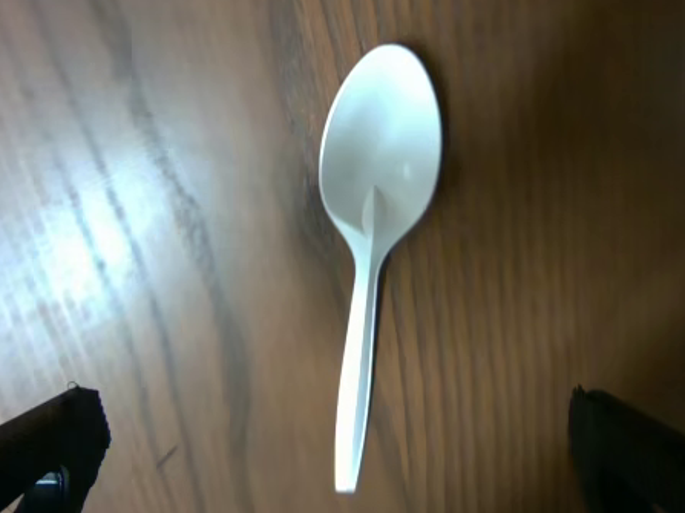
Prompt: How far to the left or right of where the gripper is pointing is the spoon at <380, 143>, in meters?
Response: right: 0.016

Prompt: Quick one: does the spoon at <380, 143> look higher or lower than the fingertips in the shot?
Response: higher

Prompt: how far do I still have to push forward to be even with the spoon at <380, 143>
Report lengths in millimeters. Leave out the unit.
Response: 80

